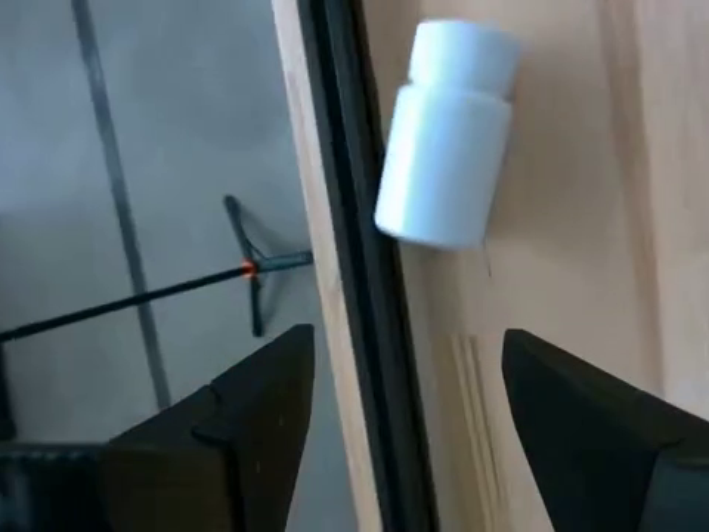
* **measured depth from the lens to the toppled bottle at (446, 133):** 0.153 meters.
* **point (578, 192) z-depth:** 0.168 meters.
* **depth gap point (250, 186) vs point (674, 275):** 1.151 meters.
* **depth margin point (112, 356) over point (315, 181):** 1.553 meters.
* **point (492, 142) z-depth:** 0.156 meters.
